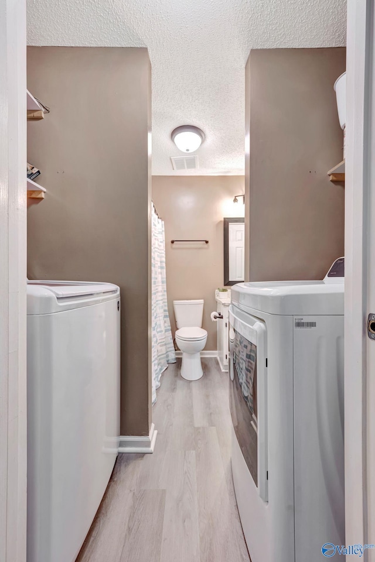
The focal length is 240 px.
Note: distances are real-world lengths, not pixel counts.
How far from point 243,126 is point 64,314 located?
7.71ft

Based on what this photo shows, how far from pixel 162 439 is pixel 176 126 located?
8.47 feet

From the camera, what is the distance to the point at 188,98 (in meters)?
1.93

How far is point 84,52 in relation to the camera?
151cm

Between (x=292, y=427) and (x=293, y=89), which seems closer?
(x=292, y=427)

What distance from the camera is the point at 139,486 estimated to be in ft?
4.13

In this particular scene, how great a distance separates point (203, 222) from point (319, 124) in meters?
1.91

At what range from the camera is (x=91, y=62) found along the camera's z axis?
152 centimetres

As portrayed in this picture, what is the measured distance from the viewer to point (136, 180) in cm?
153

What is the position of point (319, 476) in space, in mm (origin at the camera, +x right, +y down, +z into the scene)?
(373, 552, 687)

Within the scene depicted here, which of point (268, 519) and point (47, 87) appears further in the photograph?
point (47, 87)

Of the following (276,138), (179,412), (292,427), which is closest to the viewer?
(292,427)

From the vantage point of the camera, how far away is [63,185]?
59.9 inches

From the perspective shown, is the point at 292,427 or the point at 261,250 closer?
the point at 292,427

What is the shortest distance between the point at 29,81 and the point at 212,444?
8.38ft

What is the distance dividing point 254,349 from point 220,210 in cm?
278

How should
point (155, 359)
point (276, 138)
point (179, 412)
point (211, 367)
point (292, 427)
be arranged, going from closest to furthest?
1. point (292, 427)
2. point (276, 138)
3. point (179, 412)
4. point (155, 359)
5. point (211, 367)

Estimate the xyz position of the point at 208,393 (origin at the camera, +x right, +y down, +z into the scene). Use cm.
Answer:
(19, 104, 226)

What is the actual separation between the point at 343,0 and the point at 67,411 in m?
2.29

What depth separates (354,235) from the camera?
1.49ft

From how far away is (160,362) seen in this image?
272 centimetres

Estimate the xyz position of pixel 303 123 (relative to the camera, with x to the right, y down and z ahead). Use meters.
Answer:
(0.72, -0.97, 1.51)

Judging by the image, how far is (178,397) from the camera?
216 cm
